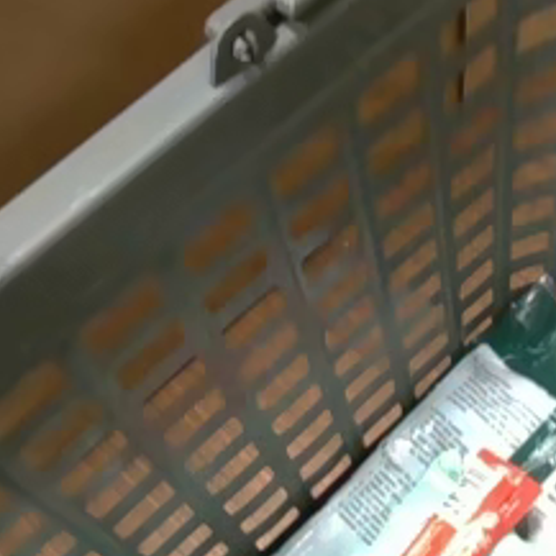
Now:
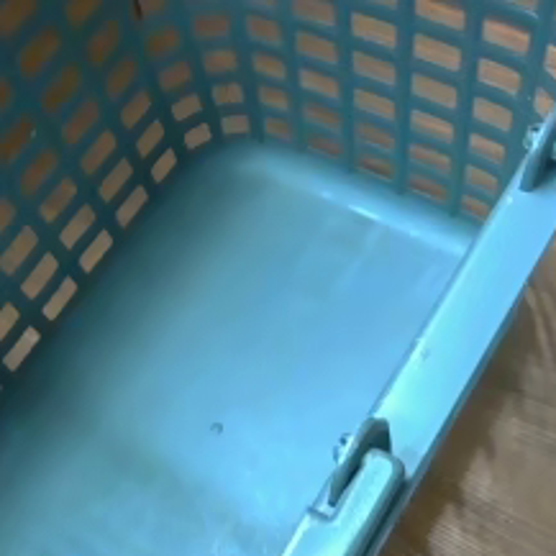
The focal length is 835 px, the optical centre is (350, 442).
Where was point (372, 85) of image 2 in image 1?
out of view
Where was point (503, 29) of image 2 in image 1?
out of view
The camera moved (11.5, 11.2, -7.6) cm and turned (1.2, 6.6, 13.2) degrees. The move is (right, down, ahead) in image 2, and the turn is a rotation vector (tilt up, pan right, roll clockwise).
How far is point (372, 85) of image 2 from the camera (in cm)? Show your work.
Same point in image 1: out of view, so can't triangulate
Depth by eye ≈ 43.4 cm
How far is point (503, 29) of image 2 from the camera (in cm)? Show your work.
Same point in image 1: out of view, so can't triangulate
Depth by eye ≈ 36.6 cm
